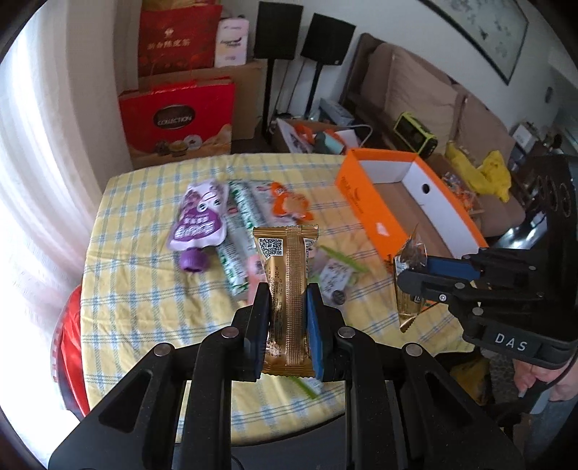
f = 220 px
In camera coordinates, the spot at pixel (155, 323) has a depth of 7 inches.
The spot at pixel (237, 212) lies at roughly 11 inches from the camera.
In this photo, of the spot at pixel (269, 42) and the spot at pixel (98, 248), the more distant one is the spot at pixel (269, 42).
